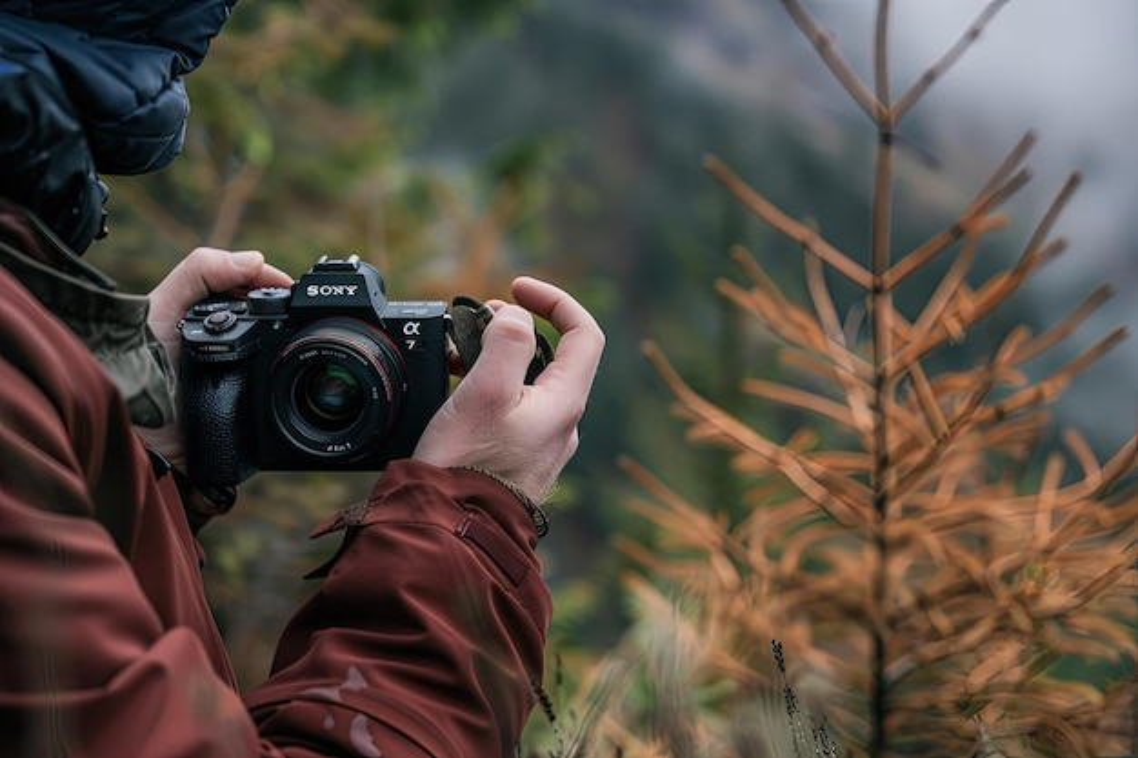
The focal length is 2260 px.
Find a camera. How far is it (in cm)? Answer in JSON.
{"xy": [309, 375], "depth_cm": 107.5}
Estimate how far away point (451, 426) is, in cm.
99.0
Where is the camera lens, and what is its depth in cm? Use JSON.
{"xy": [337, 389], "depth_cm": 107.3}
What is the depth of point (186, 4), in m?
0.936
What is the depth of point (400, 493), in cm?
94.9
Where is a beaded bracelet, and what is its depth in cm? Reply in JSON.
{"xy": [517, 493], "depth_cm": 97.6}
